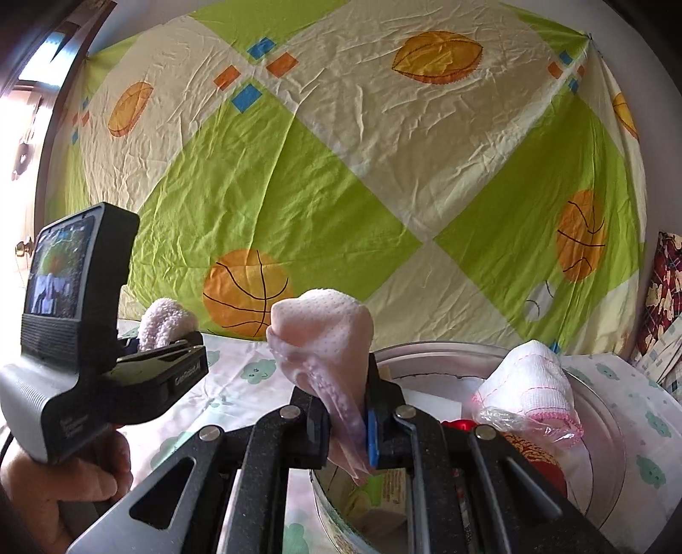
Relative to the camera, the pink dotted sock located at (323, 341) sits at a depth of 9.7cm.
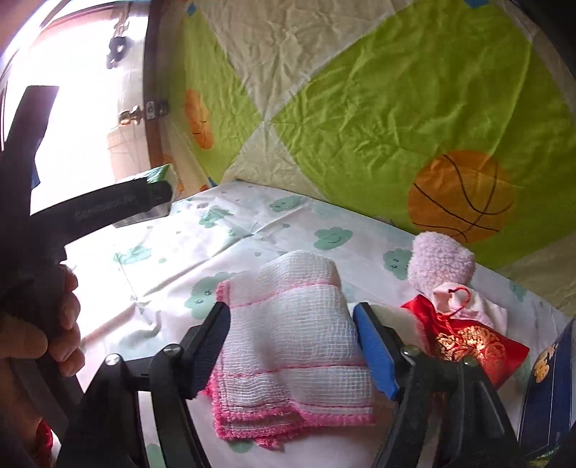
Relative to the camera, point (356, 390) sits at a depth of 8.8cm.
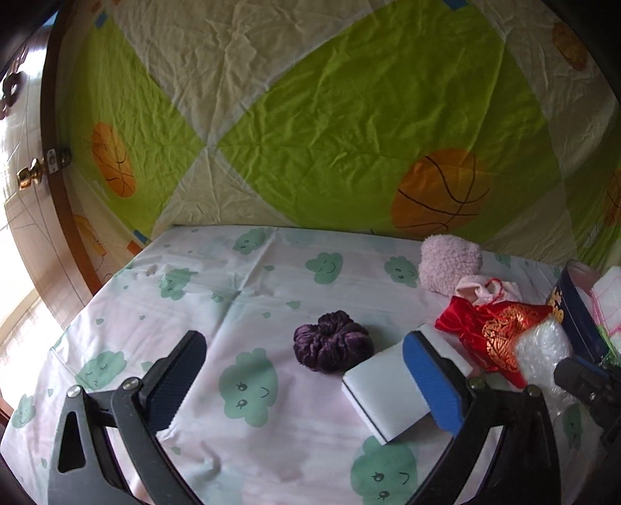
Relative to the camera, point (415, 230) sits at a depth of 32.0cm.
